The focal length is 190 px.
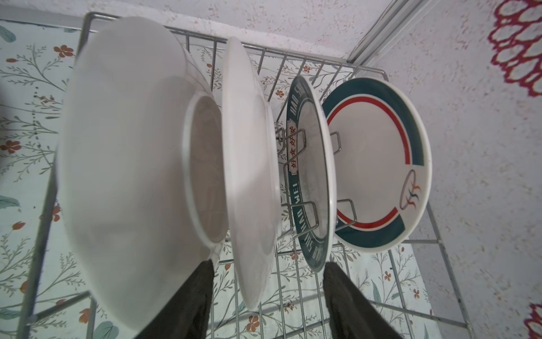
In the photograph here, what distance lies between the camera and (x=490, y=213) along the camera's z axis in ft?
0.956

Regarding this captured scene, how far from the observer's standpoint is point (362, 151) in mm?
215

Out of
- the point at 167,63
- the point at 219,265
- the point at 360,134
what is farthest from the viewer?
the point at 219,265

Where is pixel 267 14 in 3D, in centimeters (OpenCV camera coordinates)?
(-0.3, -25.9, 34.7)

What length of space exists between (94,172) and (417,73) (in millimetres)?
493

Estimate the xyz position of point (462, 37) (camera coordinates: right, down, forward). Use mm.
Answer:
(312, -192, 304)

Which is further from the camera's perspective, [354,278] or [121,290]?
[354,278]

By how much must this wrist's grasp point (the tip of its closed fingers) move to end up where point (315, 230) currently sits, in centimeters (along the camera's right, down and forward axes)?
(4.8, 1.2, 10.4)

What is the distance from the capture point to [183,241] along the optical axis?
10.5cm

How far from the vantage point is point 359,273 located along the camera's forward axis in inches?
11.57

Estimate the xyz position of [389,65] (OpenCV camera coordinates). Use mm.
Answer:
(265, -207, 417)

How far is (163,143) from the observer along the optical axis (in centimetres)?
9.6

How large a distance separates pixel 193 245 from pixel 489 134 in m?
0.425

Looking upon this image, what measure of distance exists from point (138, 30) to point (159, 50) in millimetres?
13

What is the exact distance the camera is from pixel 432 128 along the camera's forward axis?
0.353 metres

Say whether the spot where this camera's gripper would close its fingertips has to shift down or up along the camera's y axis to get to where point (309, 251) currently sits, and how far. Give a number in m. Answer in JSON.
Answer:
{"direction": "down", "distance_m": 0.035}

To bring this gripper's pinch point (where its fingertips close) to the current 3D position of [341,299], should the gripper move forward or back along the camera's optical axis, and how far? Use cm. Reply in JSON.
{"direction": "back", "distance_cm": 2.1}

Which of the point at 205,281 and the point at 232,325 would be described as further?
the point at 232,325

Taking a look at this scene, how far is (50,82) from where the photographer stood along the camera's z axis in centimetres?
23.2

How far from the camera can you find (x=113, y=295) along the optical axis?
74 mm

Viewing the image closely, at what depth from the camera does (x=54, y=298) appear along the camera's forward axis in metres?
0.186

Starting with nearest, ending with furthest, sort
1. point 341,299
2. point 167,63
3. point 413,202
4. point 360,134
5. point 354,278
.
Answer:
point 341,299 < point 167,63 < point 413,202 < point 360,134 < point 354,278

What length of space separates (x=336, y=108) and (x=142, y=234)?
9.38 inches

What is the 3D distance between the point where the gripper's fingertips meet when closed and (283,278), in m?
0.186

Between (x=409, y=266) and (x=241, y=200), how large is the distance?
386 millimetres

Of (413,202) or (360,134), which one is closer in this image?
(413,202)
